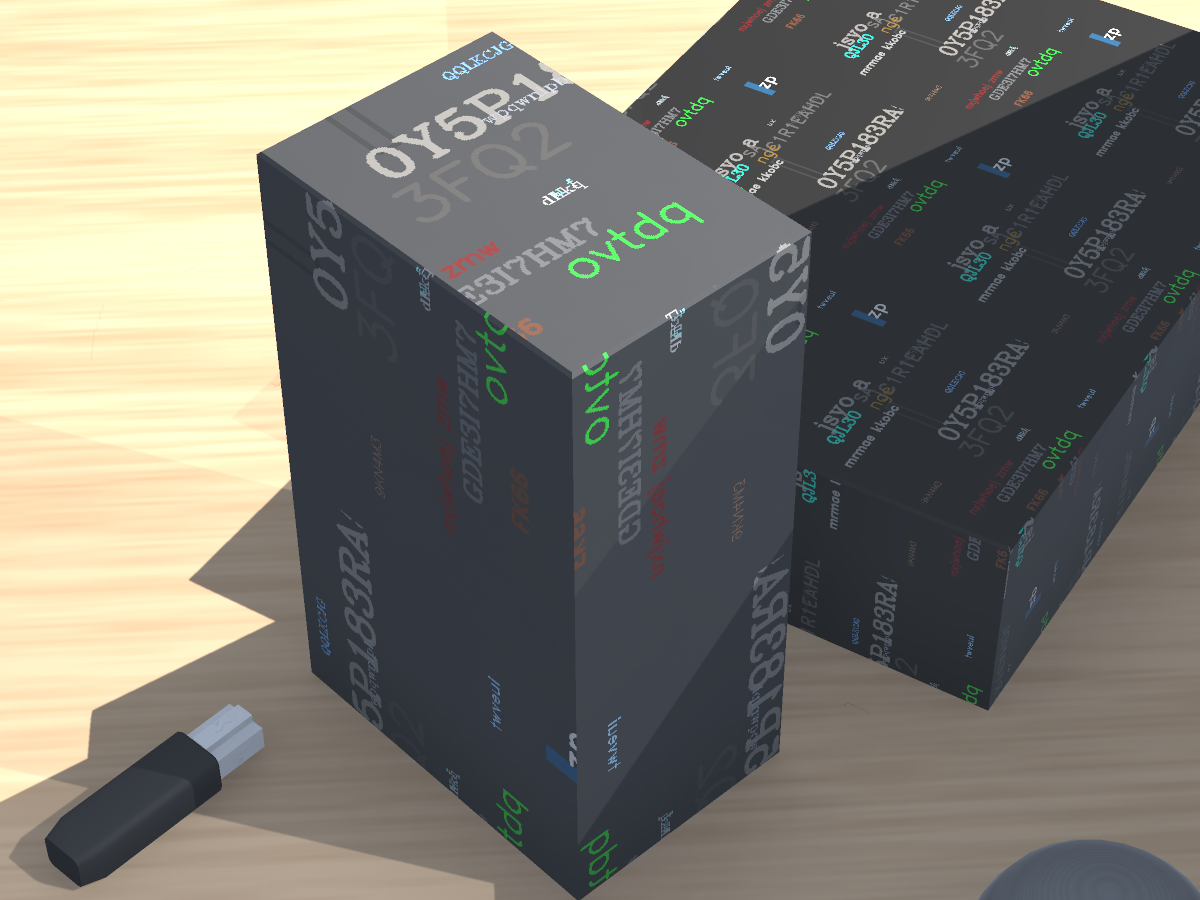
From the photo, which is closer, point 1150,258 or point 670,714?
point 670,714

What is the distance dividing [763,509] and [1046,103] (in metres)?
0.216

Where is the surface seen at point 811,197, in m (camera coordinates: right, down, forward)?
(0.056, -0.067, 0.739)

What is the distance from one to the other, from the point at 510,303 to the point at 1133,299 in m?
0.224

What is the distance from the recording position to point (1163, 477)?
74.1 cm

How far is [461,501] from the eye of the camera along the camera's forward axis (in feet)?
1.924

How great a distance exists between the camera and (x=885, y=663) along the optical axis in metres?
0.690

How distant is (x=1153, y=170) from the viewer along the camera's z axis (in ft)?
2.451

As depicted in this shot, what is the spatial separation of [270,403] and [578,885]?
0.192 m

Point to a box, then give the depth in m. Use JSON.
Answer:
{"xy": [540, 447], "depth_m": 0.550}

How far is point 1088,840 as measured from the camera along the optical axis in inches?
23.12

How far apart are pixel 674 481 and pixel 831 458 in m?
0.100

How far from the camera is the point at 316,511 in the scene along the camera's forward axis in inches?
25.30

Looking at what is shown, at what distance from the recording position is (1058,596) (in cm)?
70.0

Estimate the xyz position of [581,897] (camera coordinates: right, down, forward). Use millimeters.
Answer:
(-4, 102, 637)

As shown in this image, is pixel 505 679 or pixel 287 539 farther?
pixel 287 539

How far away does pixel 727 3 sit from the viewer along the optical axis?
2.971 feet

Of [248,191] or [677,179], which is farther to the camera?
[248,191]
